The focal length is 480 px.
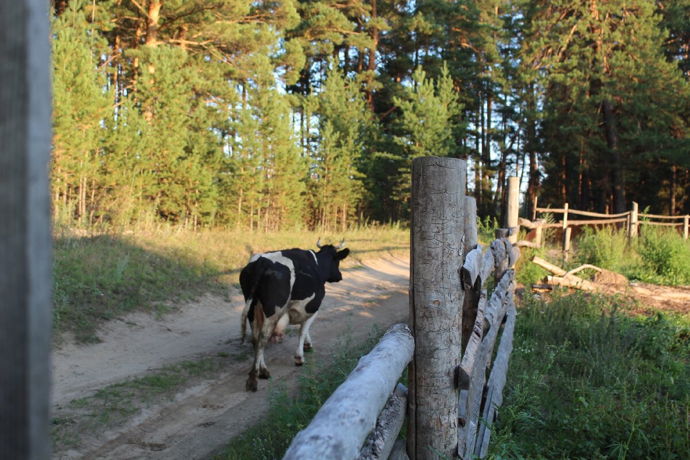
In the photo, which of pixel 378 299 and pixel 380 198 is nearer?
pixel 378 299

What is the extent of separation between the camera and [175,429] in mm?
4305

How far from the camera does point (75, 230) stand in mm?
10453

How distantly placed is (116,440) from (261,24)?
69.9ft

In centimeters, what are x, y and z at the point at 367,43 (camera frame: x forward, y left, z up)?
(2922, -138, 1131)

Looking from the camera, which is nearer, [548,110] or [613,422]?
[613,422]

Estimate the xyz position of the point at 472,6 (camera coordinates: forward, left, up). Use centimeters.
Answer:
(3173, -841, 1479)

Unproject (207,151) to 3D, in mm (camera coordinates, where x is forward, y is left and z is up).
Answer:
(19516, 5592, 3187)

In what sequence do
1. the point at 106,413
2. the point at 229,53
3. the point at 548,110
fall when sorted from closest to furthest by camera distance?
1. the point at 106,413
2. the point at 229,53
3. the point at 548,110

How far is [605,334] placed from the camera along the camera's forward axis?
221 inches

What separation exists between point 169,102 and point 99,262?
9.52 meters

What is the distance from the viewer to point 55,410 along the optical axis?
4402 millimetres

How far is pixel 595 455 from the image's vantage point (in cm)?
329

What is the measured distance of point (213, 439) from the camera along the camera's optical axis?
412 cm

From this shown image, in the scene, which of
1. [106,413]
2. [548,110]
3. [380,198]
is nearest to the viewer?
[106,413]

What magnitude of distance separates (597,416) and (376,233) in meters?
16.8

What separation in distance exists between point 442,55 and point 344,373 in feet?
109

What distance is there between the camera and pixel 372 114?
31.7m

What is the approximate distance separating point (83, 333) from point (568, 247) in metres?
12.0

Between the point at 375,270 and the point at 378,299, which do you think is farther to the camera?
the point at 375,270

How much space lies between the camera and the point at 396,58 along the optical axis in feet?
110

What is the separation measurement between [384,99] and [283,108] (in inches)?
605

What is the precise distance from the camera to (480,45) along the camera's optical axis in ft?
105
